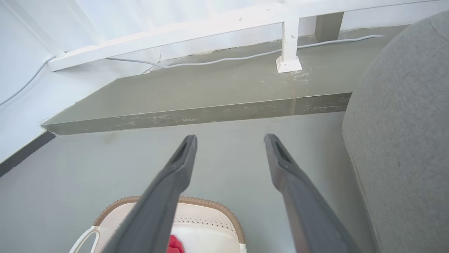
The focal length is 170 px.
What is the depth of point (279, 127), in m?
0.513
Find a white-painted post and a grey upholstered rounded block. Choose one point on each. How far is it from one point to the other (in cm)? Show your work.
White-painted post: at (287, 62), depth ≈ 53.8 cm
Grey upholstered rounded block: at (396, 116), depth ≈ 19.4 cm
Difference in the image plane ≈ 19.1 cm
Depth difference = 53.8 - 19.4 = 34.4 cm
Straight-line distance = √(difference in the image plane² + depth difference²) = √(19.1² + 34.4²) = 39.3 cm
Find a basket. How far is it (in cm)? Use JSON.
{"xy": [206, 228], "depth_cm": 37.4}
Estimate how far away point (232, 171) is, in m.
0.463
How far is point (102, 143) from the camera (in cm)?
65.9
